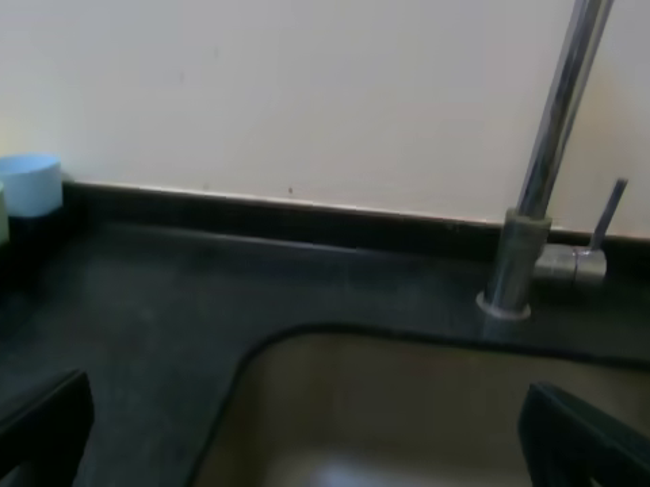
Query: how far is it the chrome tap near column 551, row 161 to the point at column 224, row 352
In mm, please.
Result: about 300 mm
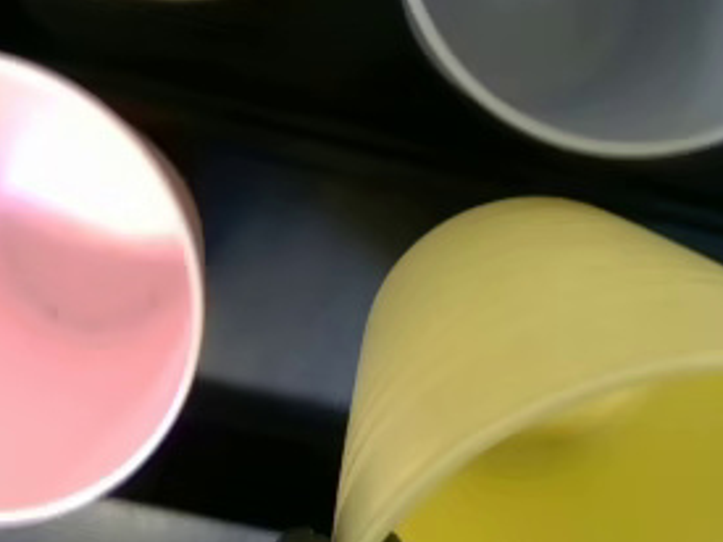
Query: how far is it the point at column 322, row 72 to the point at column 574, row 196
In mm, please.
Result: about 73 mm
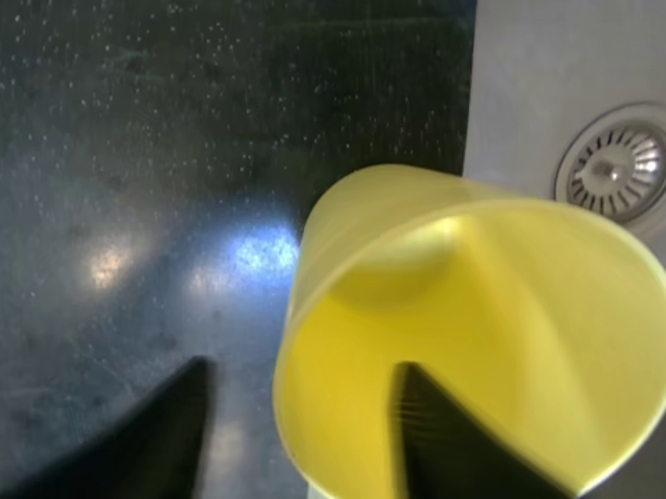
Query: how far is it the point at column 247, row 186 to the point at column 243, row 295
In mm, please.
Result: about 40 mm
